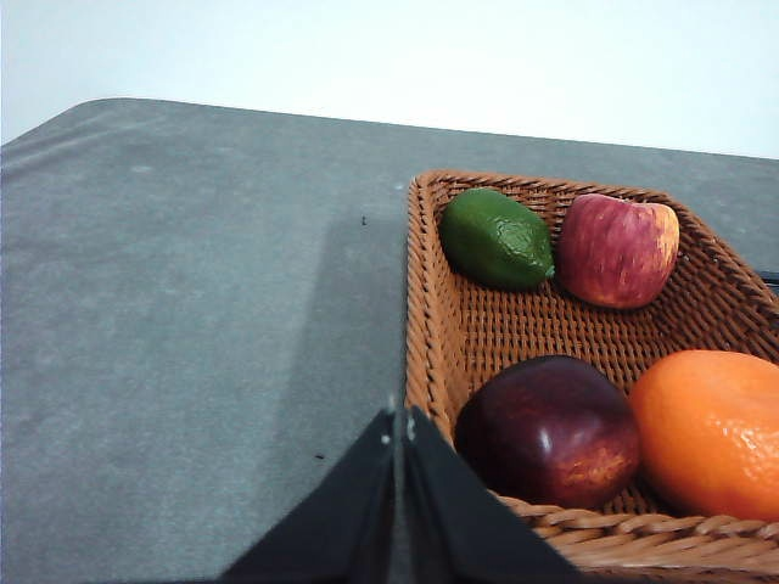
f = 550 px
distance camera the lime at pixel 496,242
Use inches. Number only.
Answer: 13.6
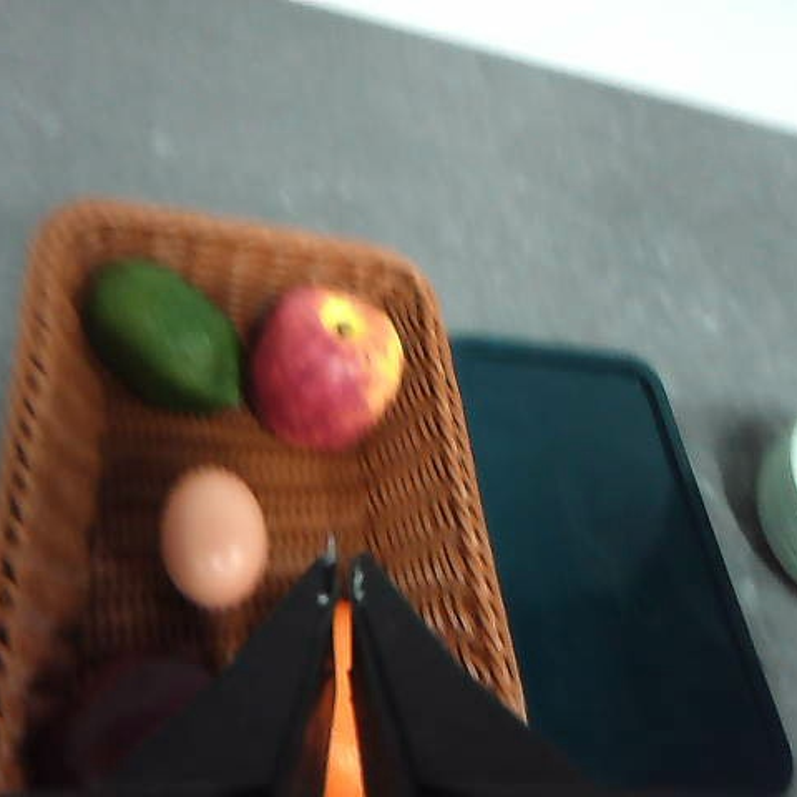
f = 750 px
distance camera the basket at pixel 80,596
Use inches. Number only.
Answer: 12.1
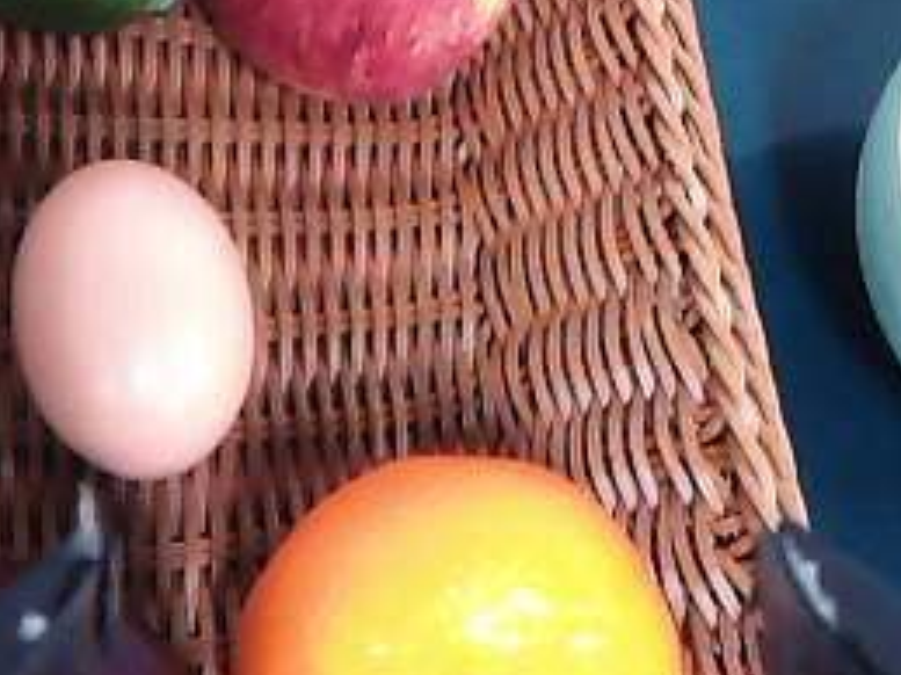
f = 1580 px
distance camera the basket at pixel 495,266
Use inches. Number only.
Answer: 13.8
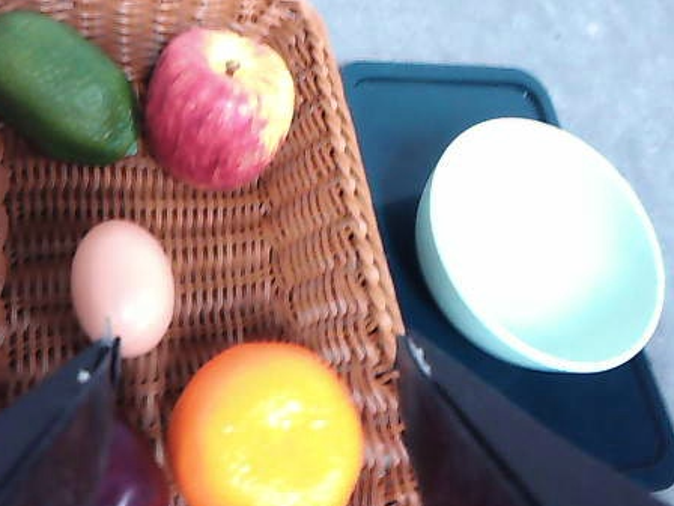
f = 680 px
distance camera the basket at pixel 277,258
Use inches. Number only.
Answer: 14.0
